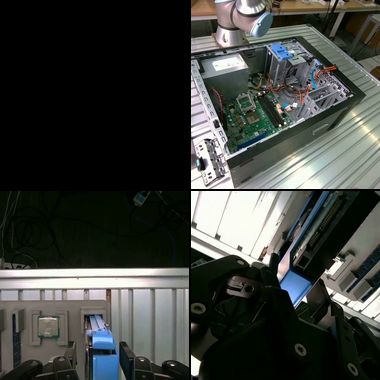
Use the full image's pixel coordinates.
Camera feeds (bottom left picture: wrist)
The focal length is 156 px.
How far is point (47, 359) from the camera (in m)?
0.273
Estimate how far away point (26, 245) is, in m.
1.109
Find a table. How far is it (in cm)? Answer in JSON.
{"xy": [158, 309], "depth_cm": 28.2}
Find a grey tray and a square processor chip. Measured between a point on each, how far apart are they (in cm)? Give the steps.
Grey tray: pixel (68, 306), depth ≈ 27.2 cm
Square processor chip: pixel (48, 327), depth ≈ 26.0 cm
Gap across the image ≈ 4.6 cm
Depth gap = 27.2 - 26.0 = 1.2 cm
Straight-line distance = √(gap across the image² + depth gap²) = √(4.6² + 1.2²) = 4.8 cm
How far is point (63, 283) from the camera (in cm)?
28.1
